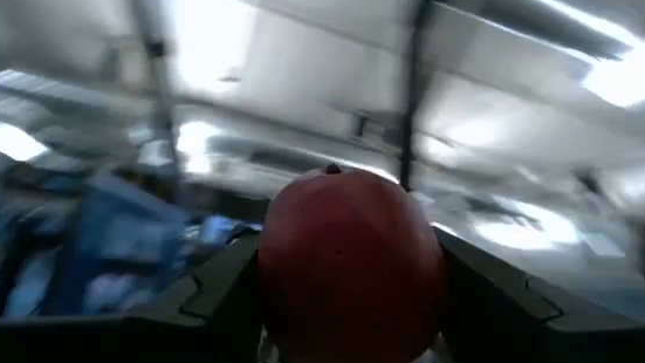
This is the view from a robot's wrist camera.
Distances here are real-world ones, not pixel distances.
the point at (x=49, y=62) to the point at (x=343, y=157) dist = 2.841 m
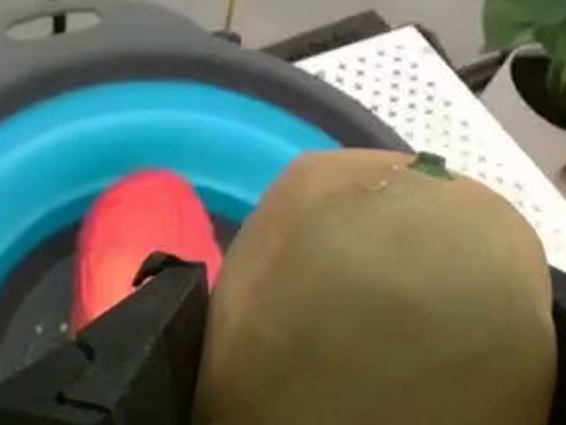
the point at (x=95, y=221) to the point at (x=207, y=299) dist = 0.144 m
